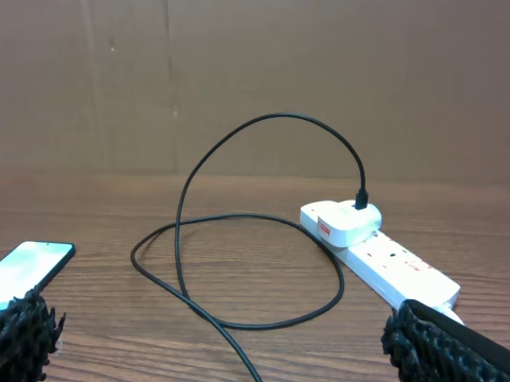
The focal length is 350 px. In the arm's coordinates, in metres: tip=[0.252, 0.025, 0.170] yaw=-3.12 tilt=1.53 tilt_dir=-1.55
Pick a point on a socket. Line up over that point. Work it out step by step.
Socket: pixel (392, 264)
Where the gripper would land: below the picture
Error right in the picture ≈ 0.165 m
Error up in the picture ≈ 0.214 m
Picture right, in the arm's axes = (cos(yaw), sin(yaw)) = (cos(-3.12), sin(-3.12)) = (-1.000, -0.022)
Picture up, in the arm's axes = (-sin(yaw), cos(yaw)) = (0.022, -1.000)
Move = error right × picture right + error up × picture up = 0.165 × (-1.000, -0.022) + 0.214 × (0.022, -1.000) = (-0.160, -0.218) m
Goal = tip + move = (0.252, 0.025) + (-0.160, -0.218) = (0.092, -0.193) m
Length of the move = √((-0.160)² + (-0.218)²) = 0.270 m
Lined up before moving (within 0.02 m)? 0.270 ≥ 0.02, so no
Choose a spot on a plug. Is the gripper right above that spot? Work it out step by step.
Plug: pixel (342, 222)
Where the gripper would land: below the picture
Error right in the picture ≈ 0.122 m
Error up in the picture ≈ 0.258 m
Picture right, in the arm's axes = (cos(yaw), sin(yaw)) = (cos(-3.12), sin(-3.12)) = (-1.000, -0.022)
Picture up, in the arm's axes = (-sin(yaw), cos(yaw)) = (0.022, -1.000)
Move = error right × picture right + error up × picture up = 0.122 × (-1.000, -0.022) + 0.258 × (0.022, -1.000) = (-0.116, -0.261) m
Goal = tip + move = (0.252, 0.025) + (-0.116, -0.261) = (0.136, -0.236) m
Length of the move = √((-0.116)² + (-0.261)²) = 0.286 m
Lined up (within 0.02 m)? 0.286 ≥ 0.02, so no
